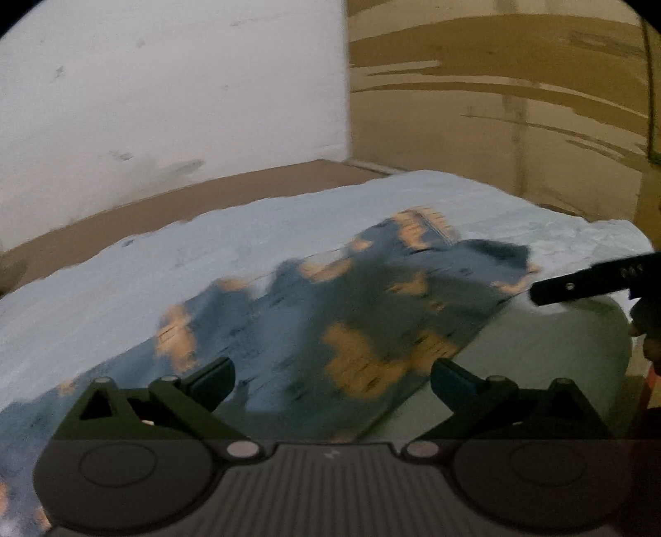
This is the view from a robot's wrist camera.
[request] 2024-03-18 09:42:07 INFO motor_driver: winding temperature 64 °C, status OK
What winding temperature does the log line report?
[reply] The log line reports a winding temperature of 64 °C.
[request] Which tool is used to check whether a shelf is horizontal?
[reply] A spirit level
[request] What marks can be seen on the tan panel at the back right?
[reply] It has darker brown streaks and curved bands across it.
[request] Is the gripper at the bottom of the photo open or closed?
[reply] It is open.
[request] Along the viewing direction, how far away is the white wall at (165, 103)? A rough figure will do.
[reply] It's about 977 mm away.
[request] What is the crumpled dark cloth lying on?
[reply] It is lying on a surface covered with a pale sheet.
[request] Please report the distance between the lens and the spot at pixel (87, 331). A rough figure will do.
[reply] Roughly 285 mm from the viewpoint.
[request] From the camera, how far is the spot at (516, 103)? A rough figure will do.
[reply] The depth is 645 mm.
[request] Which is the far one, the spot at (537, 351) or the light blue bed cover at (165, 264)?
[reply] That's the light blue bed cover.
